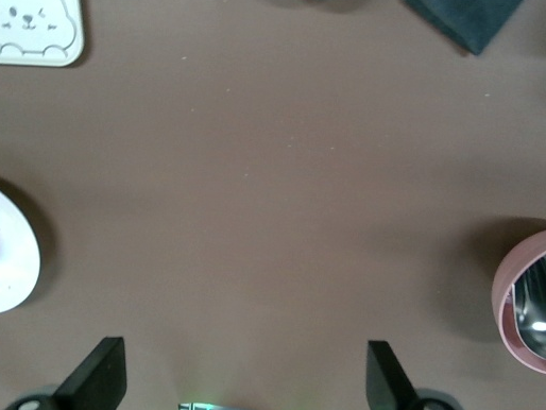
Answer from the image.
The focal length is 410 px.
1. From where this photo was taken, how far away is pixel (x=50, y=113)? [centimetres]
53.9 centimetres
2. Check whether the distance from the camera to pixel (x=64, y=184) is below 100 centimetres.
Yep
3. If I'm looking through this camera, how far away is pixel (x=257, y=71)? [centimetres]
50.2 centimetres
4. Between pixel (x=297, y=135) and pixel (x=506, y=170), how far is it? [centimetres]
27.1 centimetres
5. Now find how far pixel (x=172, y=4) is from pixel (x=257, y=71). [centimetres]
12.6 centimetres
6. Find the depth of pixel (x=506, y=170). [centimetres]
52.1 centimetres
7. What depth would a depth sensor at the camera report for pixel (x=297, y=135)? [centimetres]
52.6 centimetres
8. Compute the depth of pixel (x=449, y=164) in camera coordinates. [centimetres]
52.4 centimetres
